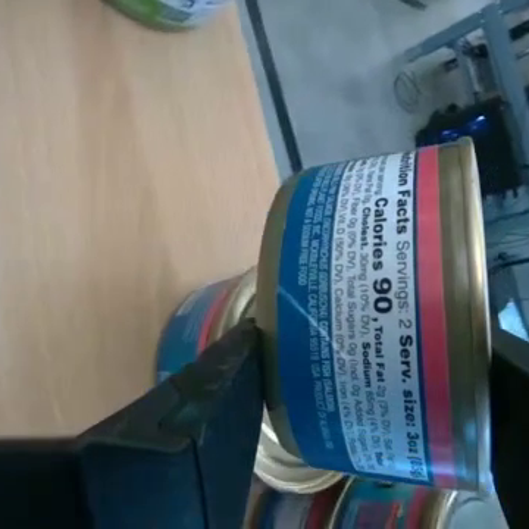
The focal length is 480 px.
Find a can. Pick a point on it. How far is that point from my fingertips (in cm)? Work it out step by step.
Where the fingertips would meet: pixel (353, 345), depth ~ 10.9 cm
Can: pixel (373, 307), depth ~ 8.3 cm
Ahead = object depth - fingertip depth = 8.3 - 10.9 = -2.6 cm
Right of the fingertips ~ 0.1 cm
Down from the fingertips ~ -1.1 cm
Total distance = sqrt(ahead**2 + right**2 + down**2) = sqrt((-2.6)**2 + 0.1**2 + (-1.1)**2) = 2.8 cm
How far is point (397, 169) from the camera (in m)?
0.092
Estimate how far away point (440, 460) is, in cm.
8.5
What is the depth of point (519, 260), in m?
2.903
